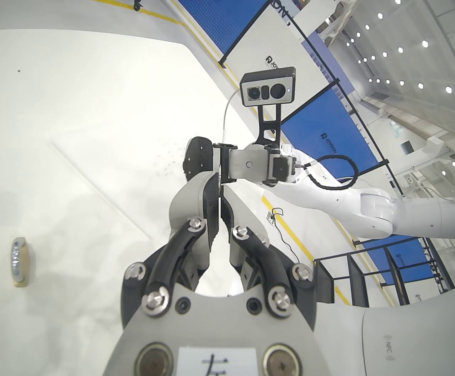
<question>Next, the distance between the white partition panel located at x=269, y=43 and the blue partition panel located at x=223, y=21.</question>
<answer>796 mm</answer>
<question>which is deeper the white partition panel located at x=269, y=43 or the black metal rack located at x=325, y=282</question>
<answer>the white partition panel</answer>
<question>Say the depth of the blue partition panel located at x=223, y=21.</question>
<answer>2469 mm</answer>
